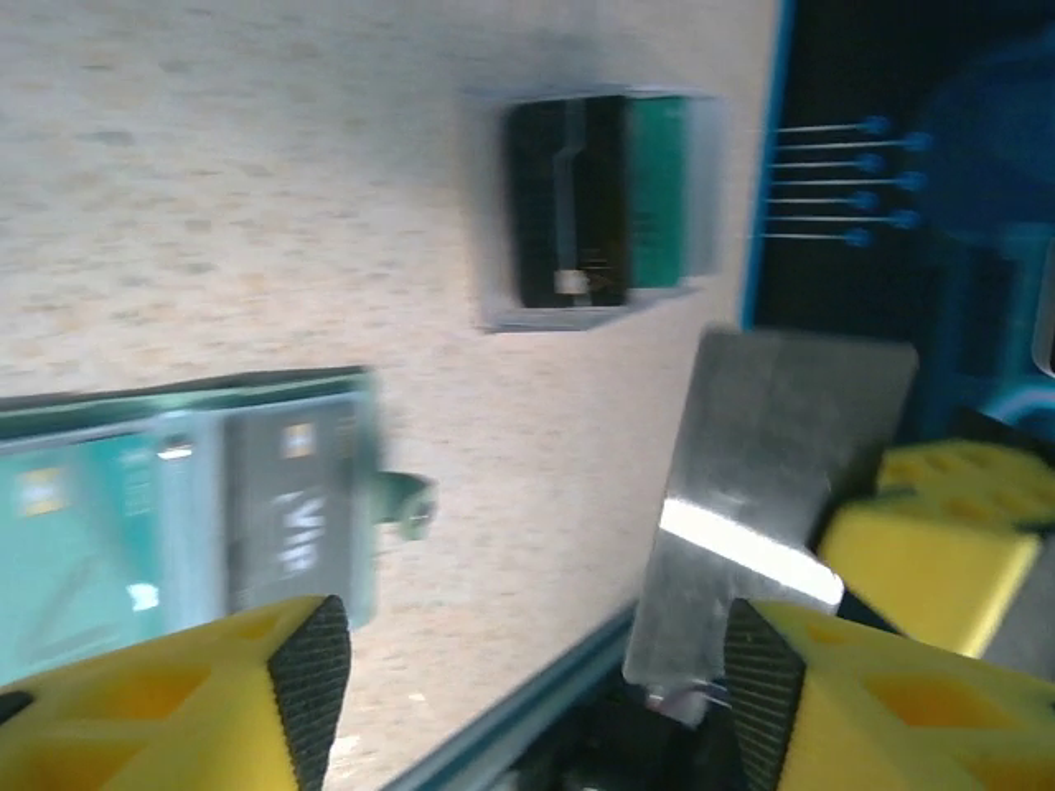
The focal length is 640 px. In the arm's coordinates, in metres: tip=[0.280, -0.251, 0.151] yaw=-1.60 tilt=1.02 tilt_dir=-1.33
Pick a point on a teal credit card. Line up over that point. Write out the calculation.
Teal credit card: pixel (78, 518)
Going straight down, the gripper lands at: (107, 462)
Error right in the picture ~ -0.009 m
Error up in the picture ~ -0.012 m
Picture right, in the arm's axes = (cos(yaw), sin(yaw)) = (cos(-1.60), sin(-1.60)) = (-0.029, -1.000)
Picture up, in the arm's axes = (-sin(yaw), cos(yaw)) = (1.000, -0.029)
Move = error right * picture right + error up * picture up = -0.009 * (-0.029, -1.000) + (-0.012) * (1.000, -0.029) = (-0.012, 0.009) m
Goal = tip + move = (0.280, -0.251) + (-0.012, 0.009) = (0.268, -0.242) m
Length of the move = sqrt((-0.012)**2 + 0.009**2) = 0.015 m
Lined up before the move (within 0.02 m)? 0.015 < 0.02, so yes
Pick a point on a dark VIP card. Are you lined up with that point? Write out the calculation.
Dark VIP card: pixel (287, 498)
Going straight down, the gripper lands at: (107, 462)
Error right in the picture ~ 0.051 m
Error up in the picture ~ -0.029 m
Picture right, in the arm's axes = (cos(yaw), sin(yaw)) = (cos(-1.60), sin(-1.60)) = (-0.029, -1.000)
Picture up, in the arm's axes = (-sin(yaw), cos(yaw)) = (1.000, -0.029)
Move = error right * picture right + error up * picture up = 0.051 * (-0.029, -1.000) + (-0.029) * (1.000, -0.029) = (-0.030, -0.050) m
Goal = tip + move = (0.280, -0.251) + (-0.030, -0.050) = (0.250, -0.301) m
Length of the move = sqrt((-0.030)**2 + (-0.050)**2) = 0.058 m
Lined up (within 0.02 m)? 0.058 >= 0.02, so no
